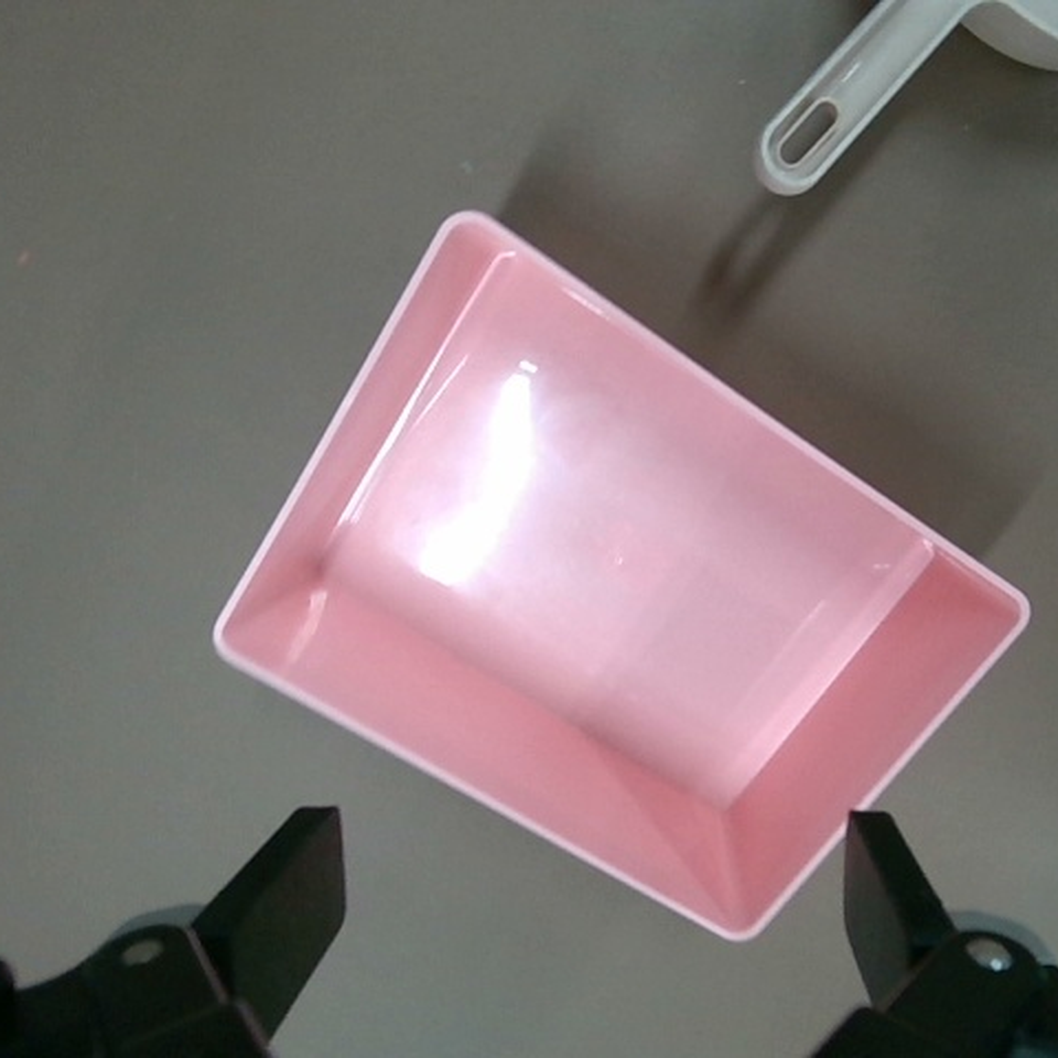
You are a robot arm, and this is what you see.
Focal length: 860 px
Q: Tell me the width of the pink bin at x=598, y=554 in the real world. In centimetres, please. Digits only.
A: 32.2
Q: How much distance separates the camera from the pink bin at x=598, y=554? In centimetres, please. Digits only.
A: 49.8
